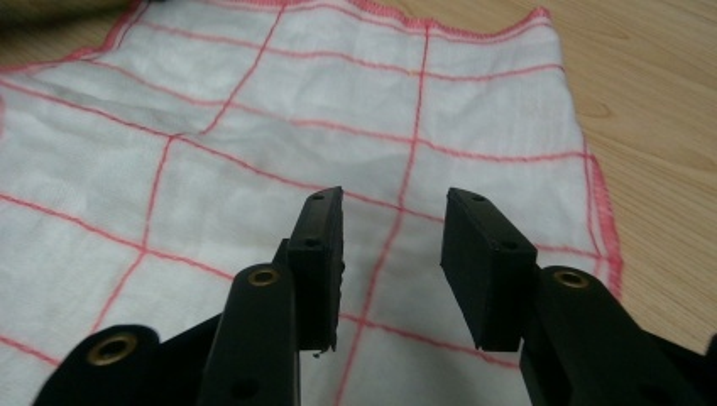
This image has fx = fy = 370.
Query: I want to know how far the cloth at (x=254, y=127) is from the camera. Reply in plain English.
Result: About 0.180 metres.
Query: I want to know how far the spot at pixel (x=494, y=291) is from the camera. Reply in plain English.
Result: About 0.075 metres.
Query: I want to know how far the spot at pixel (x=183, y=290) is from the camera. Reply in plain English.
Result: About 0.142 metres.
Query: I want to know how far the spot at pixel (x=403, y=153) is from the camera. Reply in plain English.
Result: About 0.172 metres.
Query: I want to know how far the spot at pixel (x=438, y=307) is from the camera. Reply in plain English.
Result: About 0.138 metres.
Query: I want to know how far the spot at pixel (x=197, y=234) is from the camera. Reply in plain English.
Result: About 0.153 metres.
Query: Say whether the spot at pixel (x=477, y=190) is located less than 0.07 metres from the camera that shot this. True or false?
Result: false
